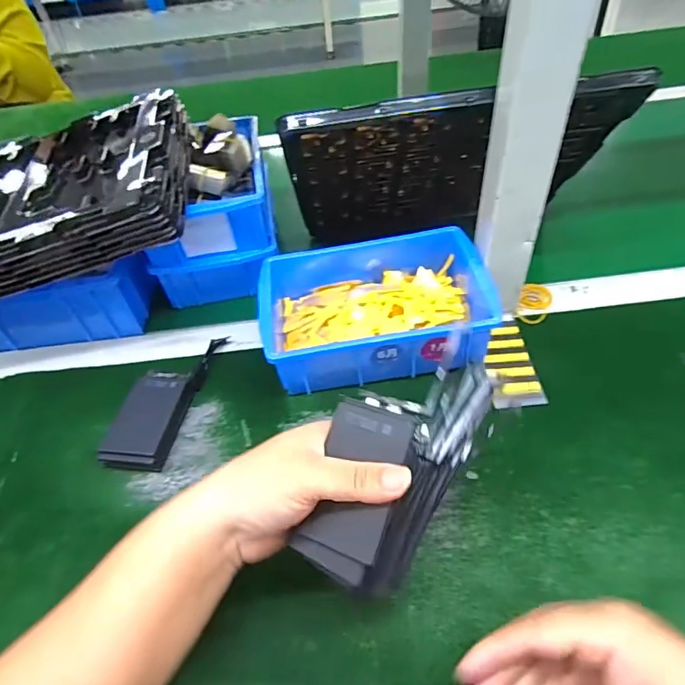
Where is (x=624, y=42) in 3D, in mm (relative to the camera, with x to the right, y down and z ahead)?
(1086, -1154, 1838)

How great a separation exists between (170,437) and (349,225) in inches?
13.32

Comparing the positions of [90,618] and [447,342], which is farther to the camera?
[447,342]

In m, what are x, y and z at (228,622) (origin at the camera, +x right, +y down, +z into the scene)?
(-0.074, 0.182, 0.309)

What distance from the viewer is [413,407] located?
264mm

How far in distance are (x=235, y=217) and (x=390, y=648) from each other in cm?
37.4

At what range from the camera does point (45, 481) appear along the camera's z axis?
394 millimetres

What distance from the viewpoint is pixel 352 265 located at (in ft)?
1.607

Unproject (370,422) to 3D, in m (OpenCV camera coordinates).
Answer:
(0.015, 0.044, 0.266)

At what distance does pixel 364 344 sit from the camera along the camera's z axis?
1.323 feet

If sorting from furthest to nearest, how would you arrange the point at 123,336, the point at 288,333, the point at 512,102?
the point at 123,336
the point at 288,333
the point at 512,102

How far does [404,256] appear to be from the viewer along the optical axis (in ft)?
1.601

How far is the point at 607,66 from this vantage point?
187.2 centimetres

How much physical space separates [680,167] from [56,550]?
200.3cm

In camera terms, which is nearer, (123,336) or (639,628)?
(639,628)

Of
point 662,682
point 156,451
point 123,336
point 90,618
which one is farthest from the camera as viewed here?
point 123,336

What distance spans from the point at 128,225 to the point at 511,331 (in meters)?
0.350

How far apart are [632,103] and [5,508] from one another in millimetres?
589

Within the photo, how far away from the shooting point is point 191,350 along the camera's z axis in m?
0.492

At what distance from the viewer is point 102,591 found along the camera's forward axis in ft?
0.759

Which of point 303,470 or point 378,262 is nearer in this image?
point 303,470

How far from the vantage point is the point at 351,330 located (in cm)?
43.6

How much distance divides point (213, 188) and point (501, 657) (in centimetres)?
43.9
